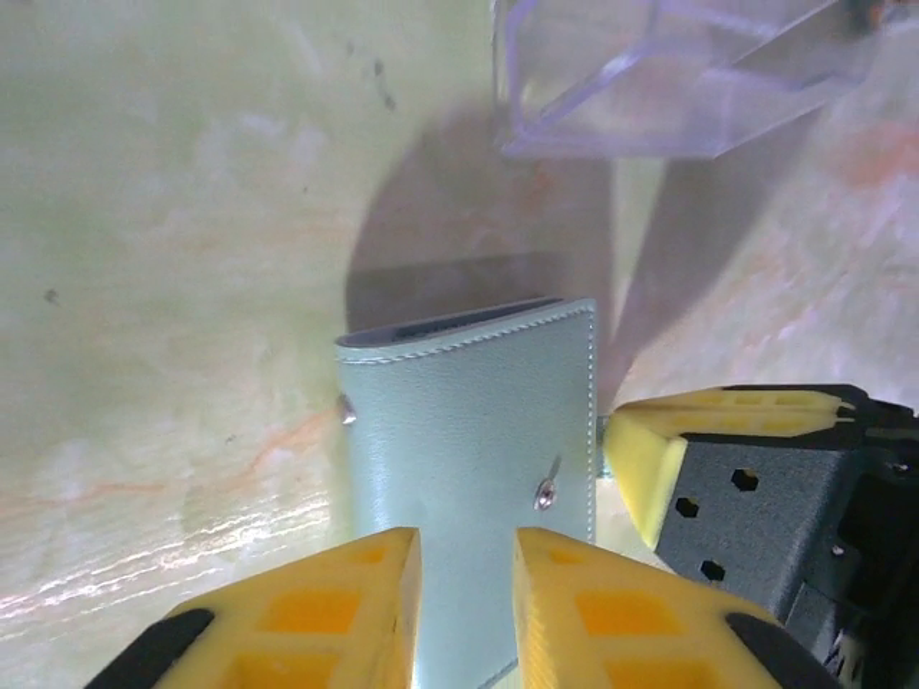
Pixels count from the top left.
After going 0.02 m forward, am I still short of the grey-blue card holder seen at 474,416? yes
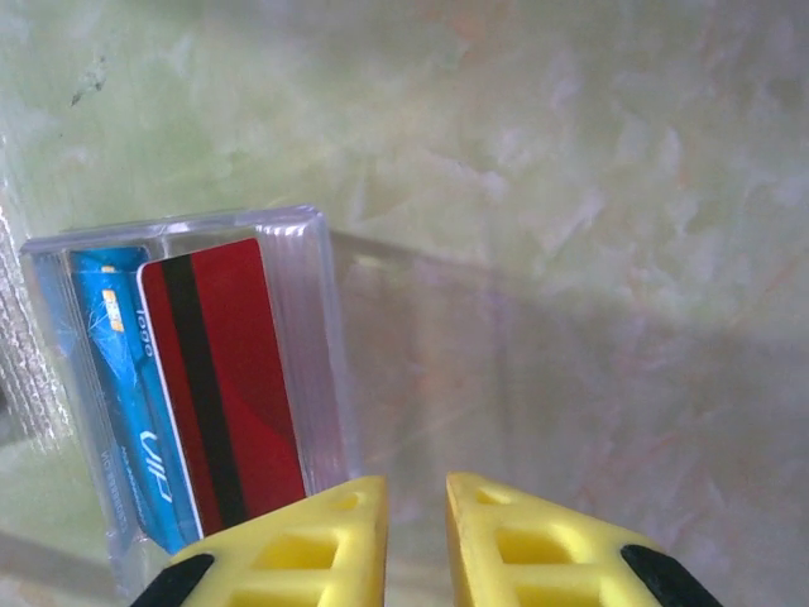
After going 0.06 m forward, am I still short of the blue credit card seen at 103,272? no
